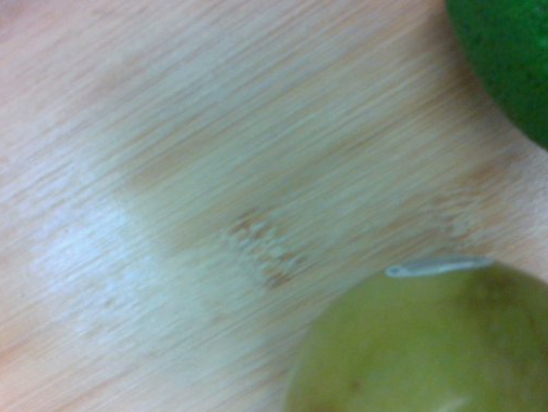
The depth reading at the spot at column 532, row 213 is 153 millimeters.
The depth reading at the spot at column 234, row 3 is 138 millimeters.
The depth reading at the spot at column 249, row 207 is 148 millimeters.
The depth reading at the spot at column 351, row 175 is 148 millimeters.
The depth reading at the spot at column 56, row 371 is 155 millimeters.
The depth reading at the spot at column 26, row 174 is 144 millimeters.
